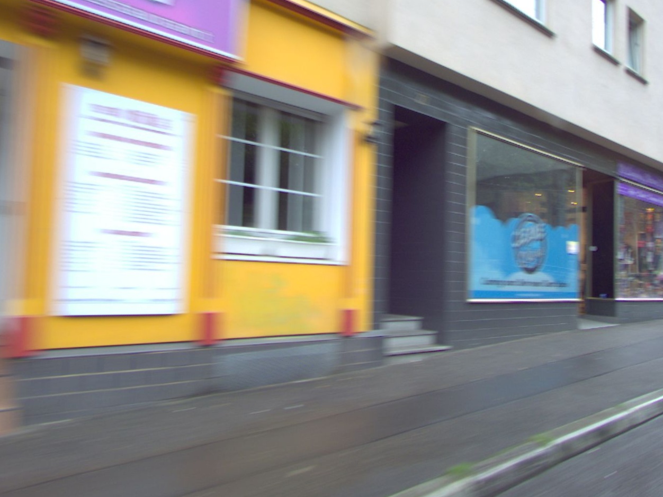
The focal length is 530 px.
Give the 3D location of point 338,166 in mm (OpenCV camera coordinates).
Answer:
(77, -892, 5954)

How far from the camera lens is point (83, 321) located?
13.4 ft

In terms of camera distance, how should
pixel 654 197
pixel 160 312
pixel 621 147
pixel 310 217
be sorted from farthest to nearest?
pixel 654 197
pixel 621 147
pixel 310 217
pixel 160 312

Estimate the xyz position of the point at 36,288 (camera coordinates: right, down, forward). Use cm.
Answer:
(-215, 28, 387)

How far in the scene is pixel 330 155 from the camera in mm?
6063

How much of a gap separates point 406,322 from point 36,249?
4.60 meters

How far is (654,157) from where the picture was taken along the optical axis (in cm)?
1076

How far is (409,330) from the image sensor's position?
704 centimetres

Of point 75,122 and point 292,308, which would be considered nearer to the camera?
point 75,122

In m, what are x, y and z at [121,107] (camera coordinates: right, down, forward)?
(-1.71, -1.10, 4.31)

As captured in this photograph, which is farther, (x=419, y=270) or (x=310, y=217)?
(x=419, y=270)

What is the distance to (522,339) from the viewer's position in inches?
312

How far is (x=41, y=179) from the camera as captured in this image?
390 centimetres

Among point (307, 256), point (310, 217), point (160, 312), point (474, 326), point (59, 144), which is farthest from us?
point (474, 326)

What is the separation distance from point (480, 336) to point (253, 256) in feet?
12.0

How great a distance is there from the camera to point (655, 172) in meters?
11.3

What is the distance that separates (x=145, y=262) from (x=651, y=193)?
11.0 metres

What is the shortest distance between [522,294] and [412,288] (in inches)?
72.9

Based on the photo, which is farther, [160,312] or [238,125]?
[238,125]

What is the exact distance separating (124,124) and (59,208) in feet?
2.74

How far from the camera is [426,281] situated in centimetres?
721

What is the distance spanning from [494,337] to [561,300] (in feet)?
6.57

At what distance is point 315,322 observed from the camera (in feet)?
18.0
